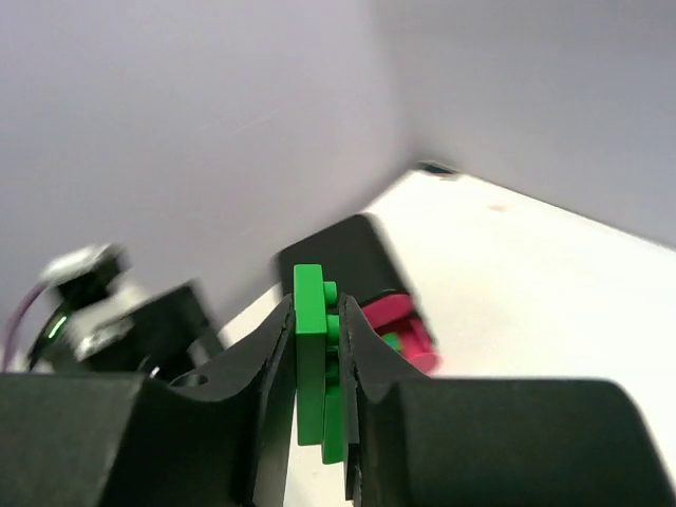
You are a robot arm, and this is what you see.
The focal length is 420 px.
measured depth of the point at (x=372, y=293): 57 cm
distance camera to the point at (x=652, y=26): 45 cm
the point at (x=369, y=143) camera distance: 100 cm
range the point at (x=446, y=322) to the point at (x=179, y=102): 60 cm
